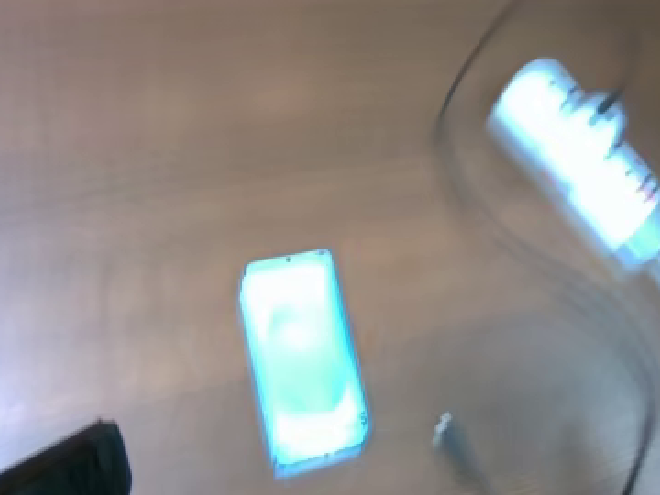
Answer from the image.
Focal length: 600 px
side shift to align with the phone: 9cm left.
depth of the phone: 44cm.
